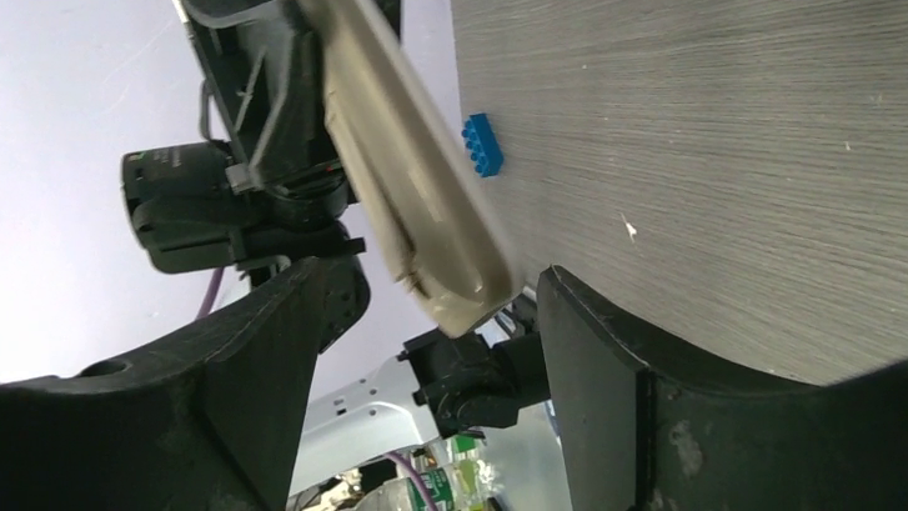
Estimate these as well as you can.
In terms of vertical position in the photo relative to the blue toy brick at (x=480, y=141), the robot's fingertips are further down.
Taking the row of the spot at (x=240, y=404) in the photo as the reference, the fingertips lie above it.
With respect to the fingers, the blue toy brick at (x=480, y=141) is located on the right.
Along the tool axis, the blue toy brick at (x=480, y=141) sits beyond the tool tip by 34.9 cm.
